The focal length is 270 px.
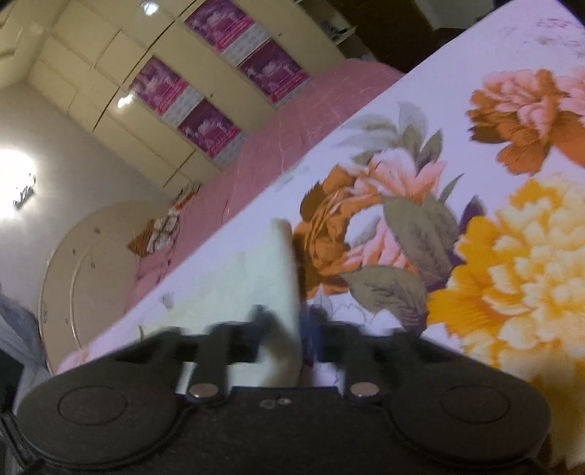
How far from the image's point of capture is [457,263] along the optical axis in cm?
10.9

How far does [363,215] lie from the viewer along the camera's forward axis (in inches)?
6.77

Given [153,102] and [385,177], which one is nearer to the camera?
[385,177]

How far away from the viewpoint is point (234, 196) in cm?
117.7

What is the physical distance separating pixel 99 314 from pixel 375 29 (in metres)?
3.47

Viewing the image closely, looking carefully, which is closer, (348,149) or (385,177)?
(385,177)

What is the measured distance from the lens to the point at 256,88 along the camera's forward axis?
1996 millimetres

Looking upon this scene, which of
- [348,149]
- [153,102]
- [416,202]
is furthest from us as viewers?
[153,102]

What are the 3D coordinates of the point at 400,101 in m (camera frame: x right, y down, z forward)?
(0.103, -0.140, 0.209)

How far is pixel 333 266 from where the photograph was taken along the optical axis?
0.549 feet

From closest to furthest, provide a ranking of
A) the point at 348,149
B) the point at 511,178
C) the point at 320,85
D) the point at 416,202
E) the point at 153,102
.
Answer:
1. the point at 511,178
2. the point at 416,202
3. the point at 348,149
4. the point at 320,85
5. the point at 153,102

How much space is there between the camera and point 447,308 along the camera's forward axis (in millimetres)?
103

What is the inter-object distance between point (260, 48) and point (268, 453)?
2.43 metres

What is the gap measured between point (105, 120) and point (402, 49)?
311.5cm

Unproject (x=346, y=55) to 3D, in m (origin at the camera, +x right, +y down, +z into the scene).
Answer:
(0.571, -1.944, 2.137)

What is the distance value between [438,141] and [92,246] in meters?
1.96

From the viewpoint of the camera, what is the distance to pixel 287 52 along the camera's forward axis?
5.947 feet

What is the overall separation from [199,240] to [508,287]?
1.35 m

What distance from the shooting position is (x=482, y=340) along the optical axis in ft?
0.28

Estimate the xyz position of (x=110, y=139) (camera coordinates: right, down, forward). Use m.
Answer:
(-1.698, -1.080, 2.040)

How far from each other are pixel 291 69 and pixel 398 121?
223.2cm

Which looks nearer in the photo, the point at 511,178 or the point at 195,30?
the point at 511,178

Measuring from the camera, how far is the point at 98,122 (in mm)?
1895
